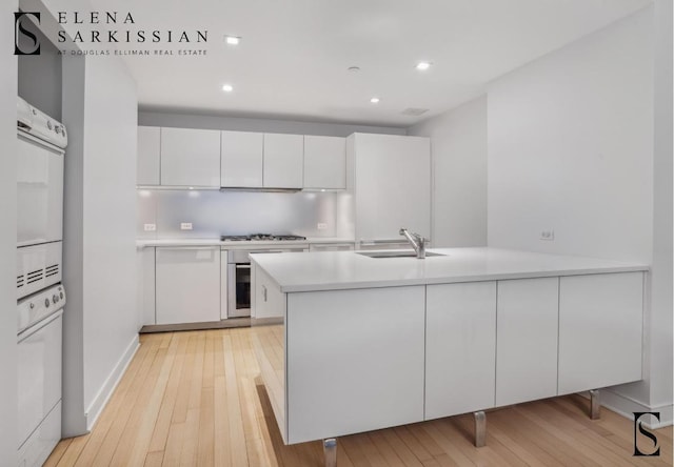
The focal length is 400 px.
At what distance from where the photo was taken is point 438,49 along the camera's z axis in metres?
2.84

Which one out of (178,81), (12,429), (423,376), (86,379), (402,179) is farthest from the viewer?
(402,179)

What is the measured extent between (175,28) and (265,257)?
155 centimetres

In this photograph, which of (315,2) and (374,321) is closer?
(374,321)

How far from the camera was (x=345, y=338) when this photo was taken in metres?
1.67

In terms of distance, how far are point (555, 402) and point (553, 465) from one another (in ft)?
2.49

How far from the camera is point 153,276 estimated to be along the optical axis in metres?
3.95

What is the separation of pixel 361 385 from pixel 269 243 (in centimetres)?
274

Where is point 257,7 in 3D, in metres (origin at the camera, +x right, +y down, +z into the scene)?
(-0.45, -1.29, 2.25)

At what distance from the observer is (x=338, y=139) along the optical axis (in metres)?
4.76

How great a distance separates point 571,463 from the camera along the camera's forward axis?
1.83 m

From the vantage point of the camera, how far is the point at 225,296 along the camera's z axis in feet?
13.7

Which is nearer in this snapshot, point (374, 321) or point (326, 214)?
point (374, 321)

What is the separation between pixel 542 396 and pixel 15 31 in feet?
9.17

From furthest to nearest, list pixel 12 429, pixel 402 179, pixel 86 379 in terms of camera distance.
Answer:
pixel 402 179 > pixel 86 379 > pixel 12 429

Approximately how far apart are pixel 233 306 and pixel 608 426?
330 centimetres

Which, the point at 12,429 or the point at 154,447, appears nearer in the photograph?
the point at 12,429

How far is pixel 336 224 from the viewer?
5.14 meters

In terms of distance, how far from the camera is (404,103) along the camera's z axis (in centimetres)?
419

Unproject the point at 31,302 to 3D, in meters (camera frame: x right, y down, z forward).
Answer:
(-1.29, 0.29, 1.66)

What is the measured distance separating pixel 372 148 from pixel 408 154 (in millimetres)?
465

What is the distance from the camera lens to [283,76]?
11.0 ft

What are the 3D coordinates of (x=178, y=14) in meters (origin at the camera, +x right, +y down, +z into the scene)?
(-0.92, -1.28, 2.30)
